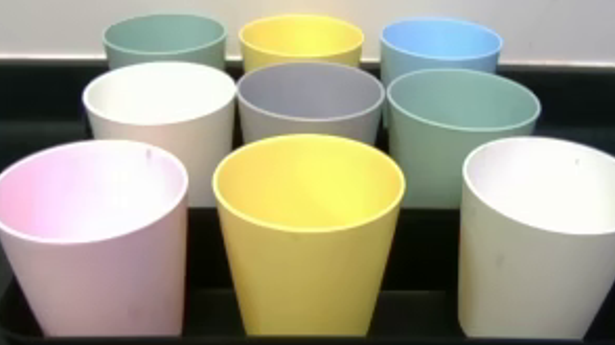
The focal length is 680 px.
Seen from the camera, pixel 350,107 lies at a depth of 0.383 m.
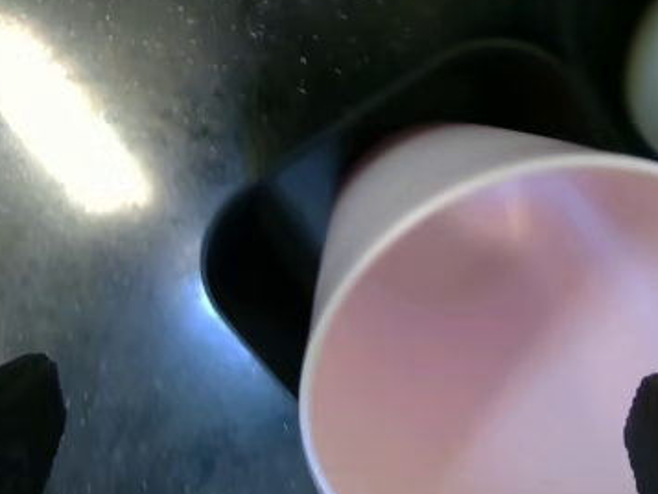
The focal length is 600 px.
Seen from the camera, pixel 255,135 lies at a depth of 0.162 m.
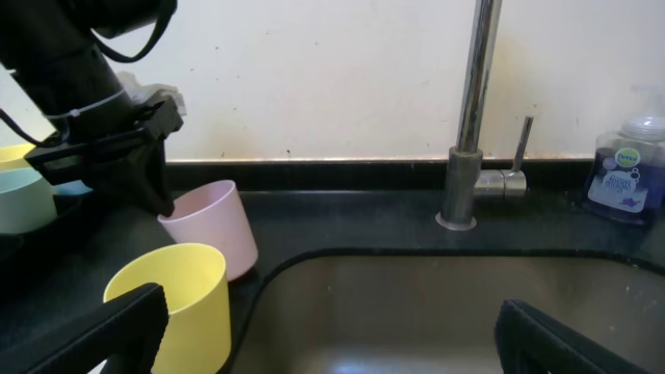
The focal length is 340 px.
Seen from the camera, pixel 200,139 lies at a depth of 0.525 m.
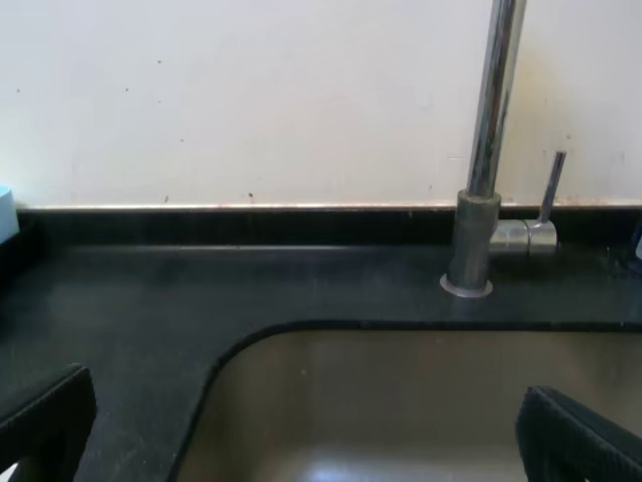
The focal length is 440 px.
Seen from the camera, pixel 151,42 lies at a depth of 0.457 m.
